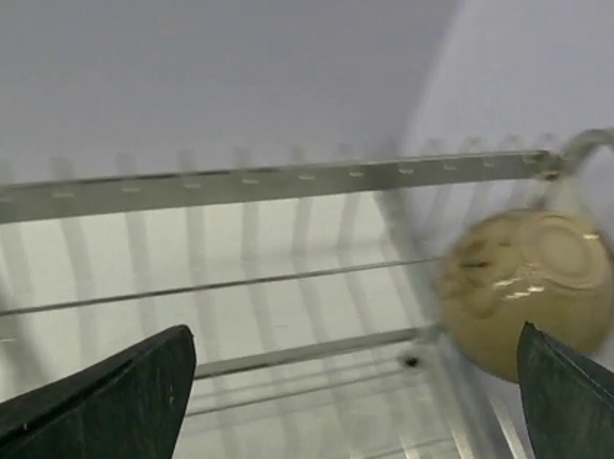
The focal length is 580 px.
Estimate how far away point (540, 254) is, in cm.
30.2
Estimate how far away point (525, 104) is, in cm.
58.1
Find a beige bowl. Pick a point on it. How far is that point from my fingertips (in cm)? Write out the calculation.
Where the fingertips would meet: at (352, 340), depth ≈ 14.9 cm
Beige bowl: at (534, 265), depth ≈ 29.8 cm
Ahead = object depth - fingertip depth = 29.8 - 14.9 = 14.9 cm
Right of the fingertips ≈ 8.9 cm
Down from the fingertips ≈ -2.0 cm
Total distance = √(ahead² + right² + down²) = √(14.9² + 8.9² + (-2.0)²) = 17.5 cm
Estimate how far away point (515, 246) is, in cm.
30.3
